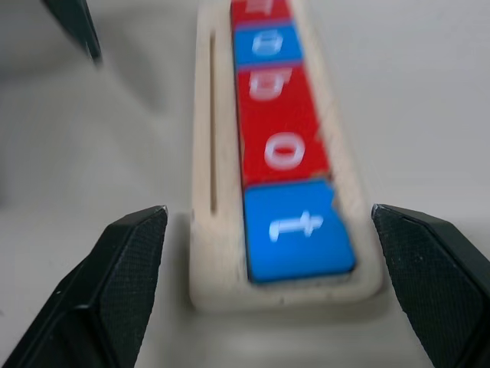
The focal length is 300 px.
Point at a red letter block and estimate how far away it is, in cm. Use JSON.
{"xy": [283, 149], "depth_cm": 11.2}
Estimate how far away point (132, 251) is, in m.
0.07
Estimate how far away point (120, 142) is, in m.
0.13
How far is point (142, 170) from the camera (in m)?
0.12
